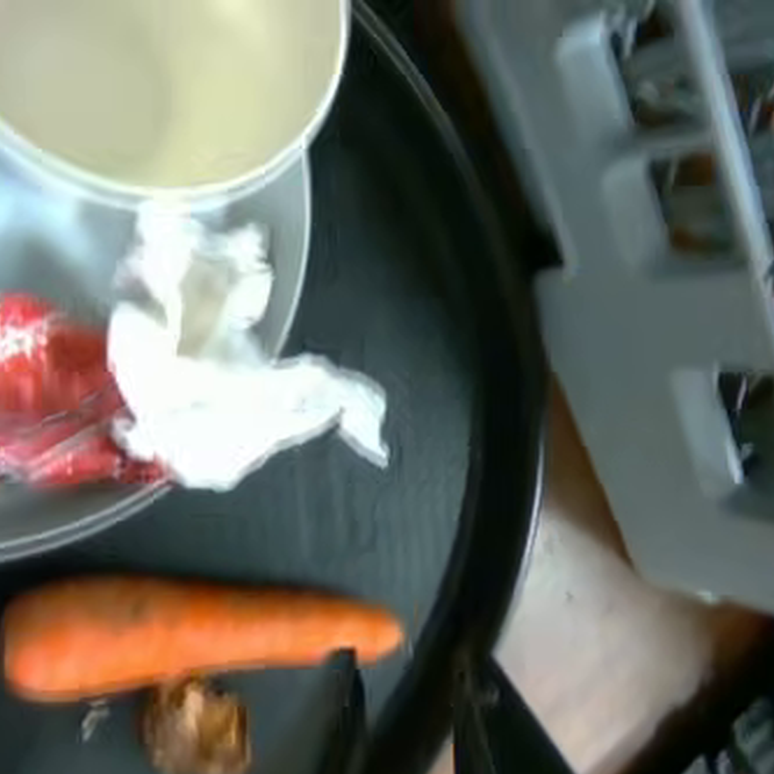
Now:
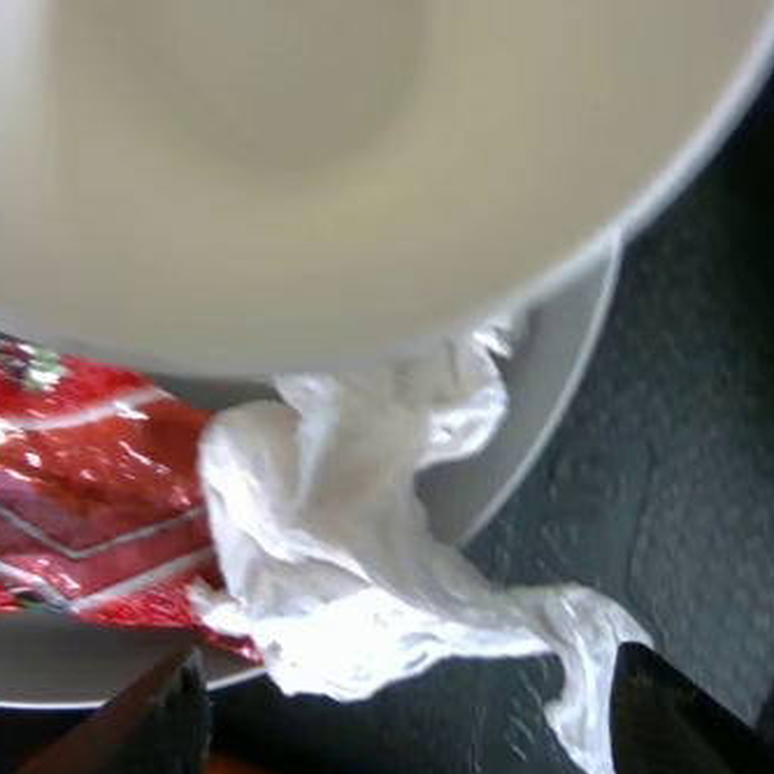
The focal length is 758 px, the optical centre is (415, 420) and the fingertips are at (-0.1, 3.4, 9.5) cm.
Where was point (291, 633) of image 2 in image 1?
[184, 438]
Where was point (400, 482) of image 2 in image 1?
[228, 332]
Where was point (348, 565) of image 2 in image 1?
[212, 385]
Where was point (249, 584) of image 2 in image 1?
[152, 415]
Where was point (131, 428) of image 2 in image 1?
[38, 348]
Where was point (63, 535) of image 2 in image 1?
[9, 425]
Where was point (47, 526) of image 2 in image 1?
out of view
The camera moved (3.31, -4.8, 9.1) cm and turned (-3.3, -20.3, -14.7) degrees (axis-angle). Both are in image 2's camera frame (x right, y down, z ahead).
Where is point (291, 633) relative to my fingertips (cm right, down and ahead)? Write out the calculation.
Same point in image 1: (184, 438)
Lens distortion: small
Corrected for the turn = (184, 438) rotated by (3.3, 20.3, 14.7) degrees = (465, 371)
Disparity in y = 371 - 633 = -262 px
Pixels from centre = 371 - 420 = -49 px
Depth = (focal length * move down - pixels from centre * move ahead) / disparity = (758 * (-4.8) - (-49) * 9.1) / (-262) = (-3638.4 - (-445.9)) / (-262) = -3192.5 / (-262) = 12.2 cm
Right of the camera = (x - centre x) * depth / focal length = (291 - 415) * 12.2 / 758 = -2.0 cm
Down from the camera = (y - centre y) * depth / focal length = (633 - 420) * 12.2 / 758 = 3.4 cm
Offset = (right, down, depth) - fingertips = (-2.0, 3.4, 12.2) - (-0.1, 3.4, 9.5) = (-1.9, 0.0, 2.7) cm
Between the fingers? no
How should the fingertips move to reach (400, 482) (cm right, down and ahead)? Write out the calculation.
Same point in image 1: (228, 332)
Lens distortion: small
Corrected for the turn = (228, 332) rotated by (3.3, 20.3, 14.7) degrees = (531, 279)
Disparity in y = 279 - 482 = -203 px
Pixels from centre = 279 - 420 = -141 px
Depth = (focal length * move down - pixels from centre * move ahead) / disparity = (758 * (-4.8) - (-141) * 9.1) / (-203) = (-3638.4 - (-1283.1)) / (-203) = -2355.3 / (-203) = 11.6 cm
Right of the camera = (x - centre x) * depth / focal length = (400 - 415) * 11.6 / 758 = -0.2 cm
Down from the camera = (y - centre y) * depth / focal length = (482 - 420) * 11.6 / 758 = 0.9 cm
Offset = (right, down, depth) - fingertips = (-0.2, 0.9, 11.6) - (-0.1, 3.4, 9.5) = (-0.1, -2.5, 2.1) cm
Between the fingers? no
